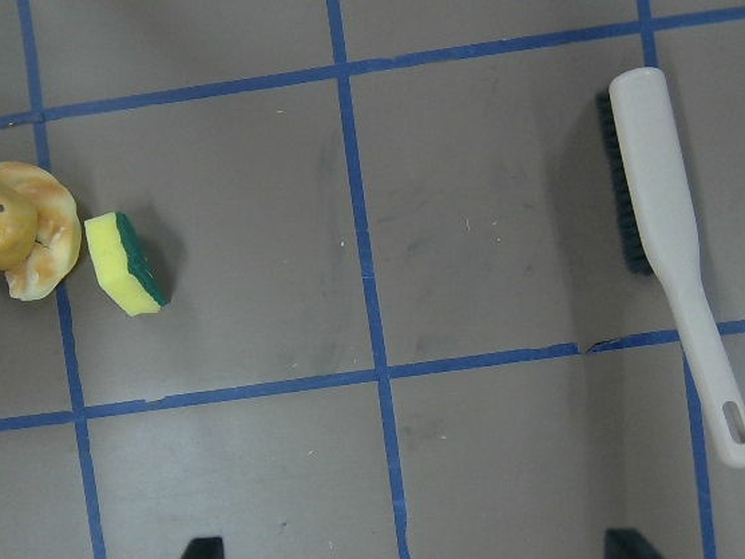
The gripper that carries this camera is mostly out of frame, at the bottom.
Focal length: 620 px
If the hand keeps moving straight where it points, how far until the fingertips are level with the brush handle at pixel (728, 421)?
0.248 m

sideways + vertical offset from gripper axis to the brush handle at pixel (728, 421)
right: 0.226 m, down: 0.033 m

